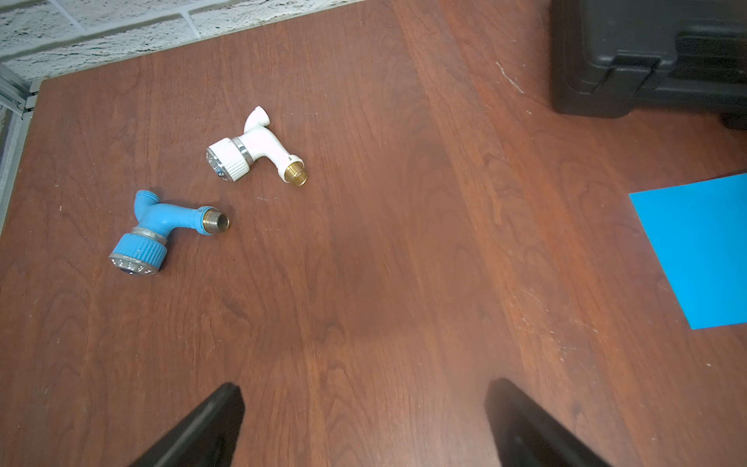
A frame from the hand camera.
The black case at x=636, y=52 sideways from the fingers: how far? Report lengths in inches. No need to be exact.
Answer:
10 inches to the right
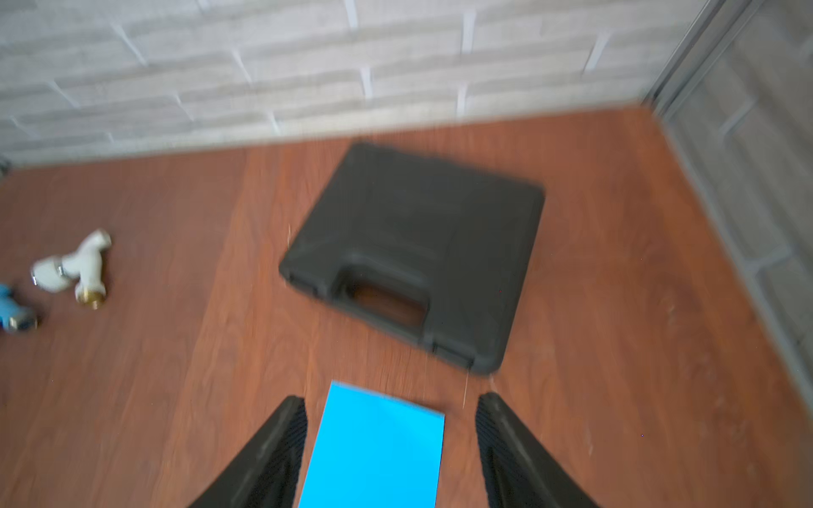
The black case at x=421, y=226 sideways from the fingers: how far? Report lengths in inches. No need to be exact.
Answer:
1 inch to the right
